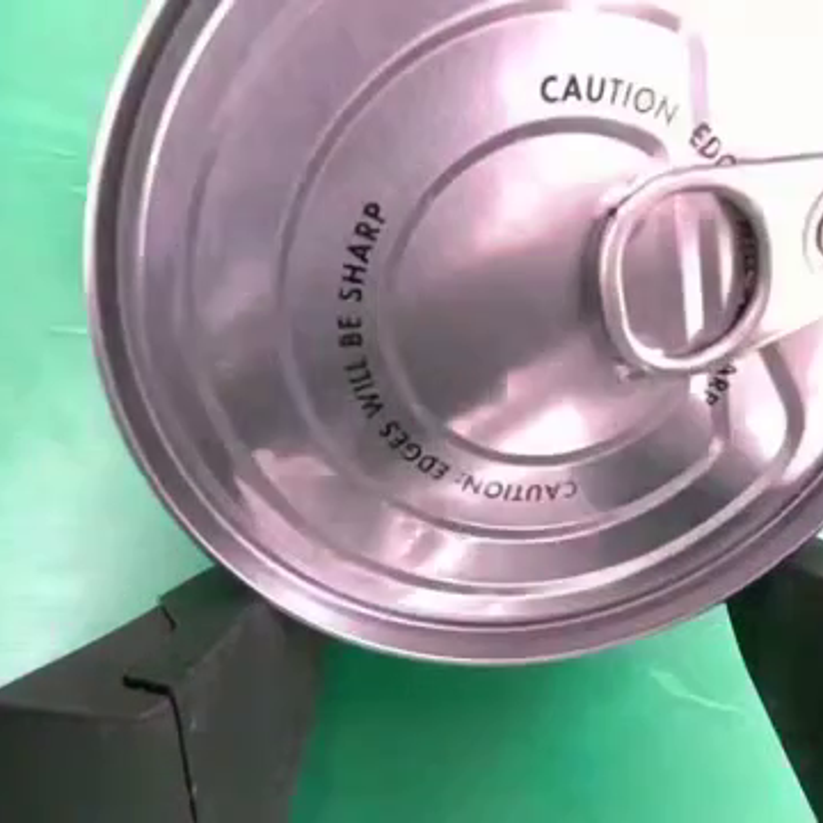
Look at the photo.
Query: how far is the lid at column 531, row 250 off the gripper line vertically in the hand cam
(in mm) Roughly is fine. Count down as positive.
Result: -46
